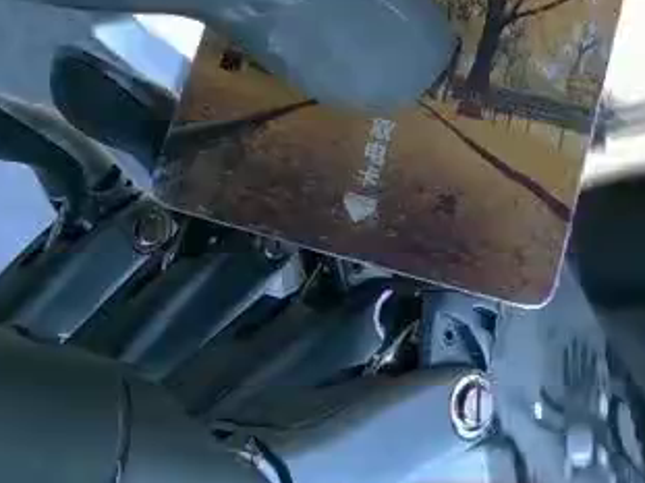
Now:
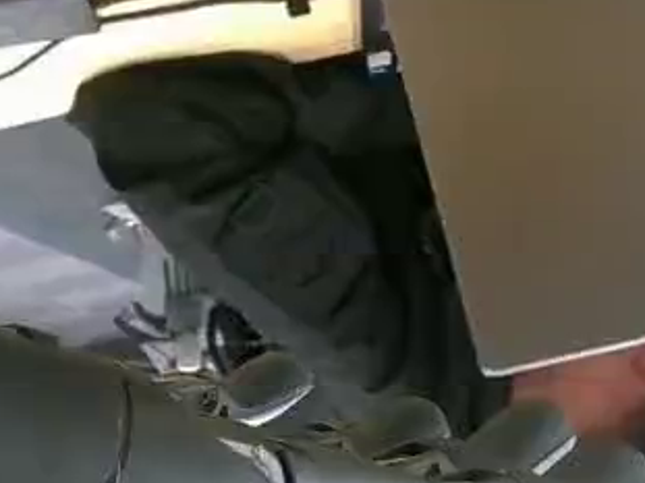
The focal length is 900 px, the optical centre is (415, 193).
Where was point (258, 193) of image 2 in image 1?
out of view
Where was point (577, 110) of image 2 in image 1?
out of view
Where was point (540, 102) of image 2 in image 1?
out of view
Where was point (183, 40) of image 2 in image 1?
out of view
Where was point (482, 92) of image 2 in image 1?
out of view
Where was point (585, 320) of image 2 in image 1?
out of view
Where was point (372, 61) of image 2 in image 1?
out of view
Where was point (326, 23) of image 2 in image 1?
out of view
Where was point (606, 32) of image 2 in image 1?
out of view
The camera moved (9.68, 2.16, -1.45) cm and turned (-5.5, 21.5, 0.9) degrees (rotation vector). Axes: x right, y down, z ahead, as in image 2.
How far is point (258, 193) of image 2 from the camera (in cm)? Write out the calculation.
Match in image 1: out of view, so can't triangulate
Depth by eye ≈ 61.4 cm
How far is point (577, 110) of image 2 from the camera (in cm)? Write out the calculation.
Match in image 1: out of view, so can't triangulate
Depth by eye ≈ 41.1 cm
